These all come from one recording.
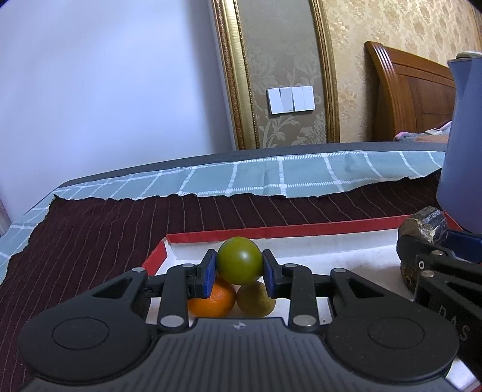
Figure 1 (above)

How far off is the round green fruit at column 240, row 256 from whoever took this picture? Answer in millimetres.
roughly 136 mm

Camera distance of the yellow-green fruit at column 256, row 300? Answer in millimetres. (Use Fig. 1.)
roughly 155 mm

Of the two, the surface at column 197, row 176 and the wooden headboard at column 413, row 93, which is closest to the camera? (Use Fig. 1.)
the surface at column 197, row 176

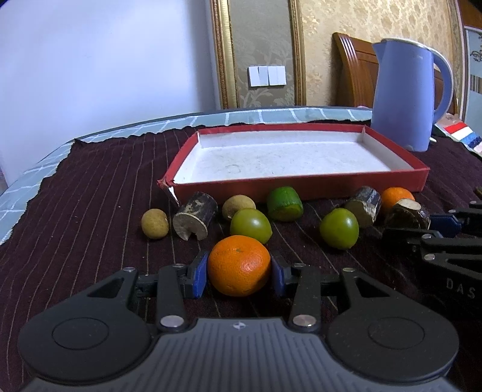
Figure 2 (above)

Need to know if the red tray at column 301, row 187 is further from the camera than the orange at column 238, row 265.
yes

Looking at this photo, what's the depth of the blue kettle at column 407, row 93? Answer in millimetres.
roughly 308 mm

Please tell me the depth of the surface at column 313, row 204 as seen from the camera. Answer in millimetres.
roughly 229 mm

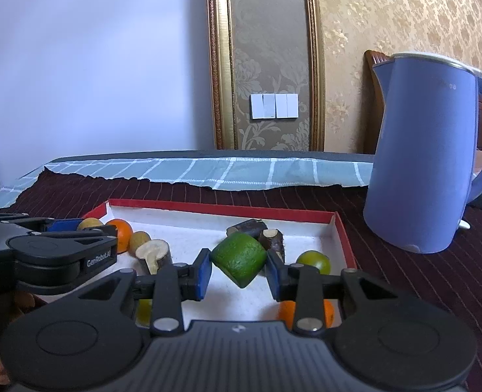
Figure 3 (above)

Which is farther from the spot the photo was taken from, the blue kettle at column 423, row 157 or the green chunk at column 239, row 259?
the blue kettle

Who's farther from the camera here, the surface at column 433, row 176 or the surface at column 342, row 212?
the surface at column 342, row 212

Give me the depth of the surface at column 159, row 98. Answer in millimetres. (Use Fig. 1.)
roughly 718 mm

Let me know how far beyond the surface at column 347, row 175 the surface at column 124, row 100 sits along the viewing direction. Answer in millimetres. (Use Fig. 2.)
roughly 614 mm

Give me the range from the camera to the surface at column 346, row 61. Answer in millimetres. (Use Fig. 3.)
roughly 817 mm

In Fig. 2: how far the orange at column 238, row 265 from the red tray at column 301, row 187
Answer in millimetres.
roughly 123 mm

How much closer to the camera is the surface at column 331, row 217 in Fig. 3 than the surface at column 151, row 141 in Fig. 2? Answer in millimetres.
187 mm

